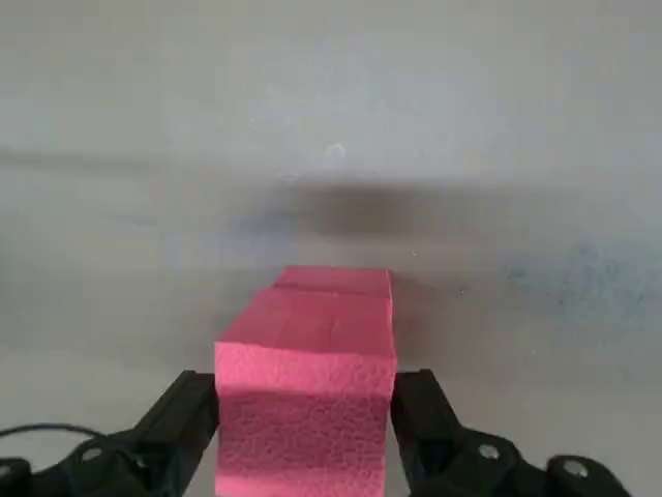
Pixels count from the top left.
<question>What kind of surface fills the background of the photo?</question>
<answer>A smooth, slightly shiny grey surface</answer>
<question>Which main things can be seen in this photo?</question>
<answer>Pink block, black gripper fingers, black cable</answer>
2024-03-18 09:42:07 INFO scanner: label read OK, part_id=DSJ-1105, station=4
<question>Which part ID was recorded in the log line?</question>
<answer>The part ID recorded was DSJ-1105.</answer>
<question>What's the z-distance of the red block at (307,405) from the camera (m)?</question>
<answer>0.125 meters</answer>
<question>distance from the red block at (307,405) to the spot at (609,436) (m)?</question>
<answer>0.235 meters</answer>
<question>Which is farther out, the spot at (609,436) or the spot at (247,403)?</question>
<answer>the spot at (609,436)</answer>
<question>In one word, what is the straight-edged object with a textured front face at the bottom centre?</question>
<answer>Block</answer>
<question>0.4 meters — is the spot at (392,54) closer than that to the camera? (Y/N)</question>
<answer>Y</answer>
